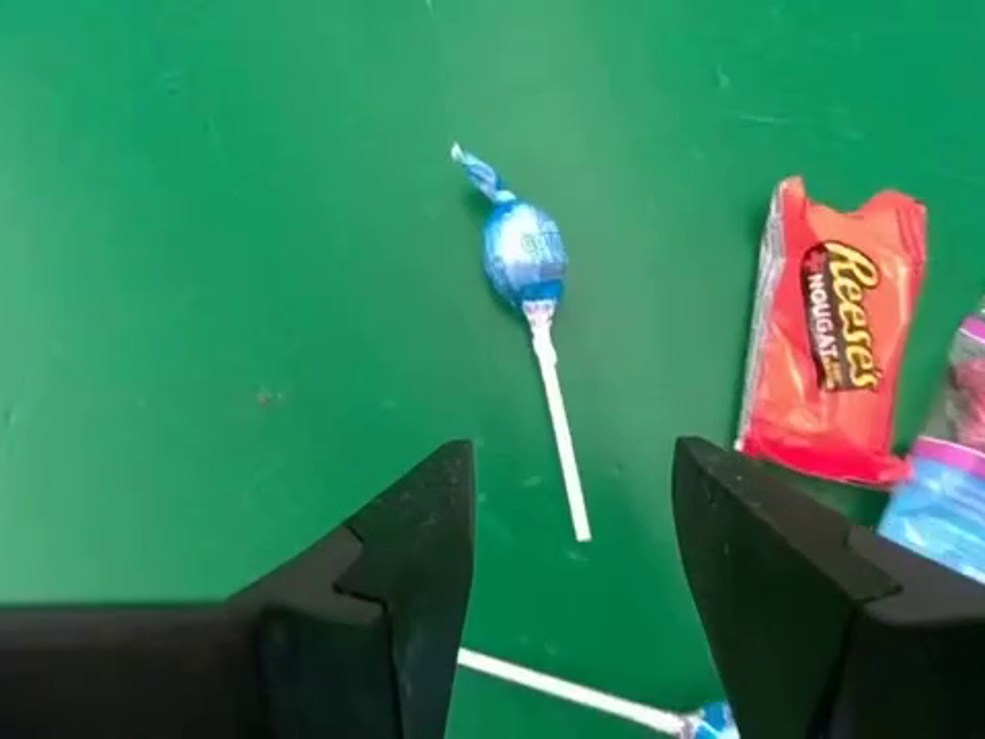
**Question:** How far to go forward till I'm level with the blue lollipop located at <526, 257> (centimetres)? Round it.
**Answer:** Approx. 5 cm

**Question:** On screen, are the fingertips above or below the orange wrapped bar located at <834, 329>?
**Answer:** Below

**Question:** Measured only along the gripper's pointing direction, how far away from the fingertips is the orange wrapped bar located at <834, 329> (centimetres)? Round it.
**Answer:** Approx. 4 cm

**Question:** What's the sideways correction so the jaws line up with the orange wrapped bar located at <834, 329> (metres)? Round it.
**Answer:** Right by 0.06 m

